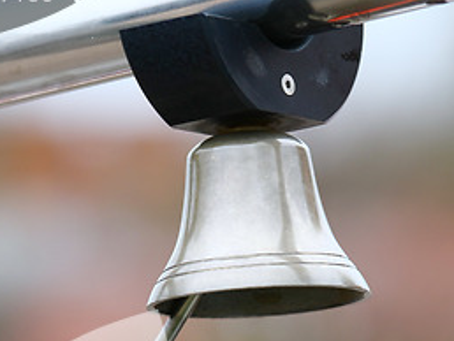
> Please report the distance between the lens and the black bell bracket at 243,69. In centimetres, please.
96.7 cm.
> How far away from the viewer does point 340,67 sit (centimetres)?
103.5 cm.
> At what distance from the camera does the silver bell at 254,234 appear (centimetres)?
99.8 cm.
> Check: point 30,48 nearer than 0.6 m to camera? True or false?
False.
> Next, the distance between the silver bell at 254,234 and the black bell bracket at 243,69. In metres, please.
0.094 m.
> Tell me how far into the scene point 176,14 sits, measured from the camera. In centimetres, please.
96.1 cm.
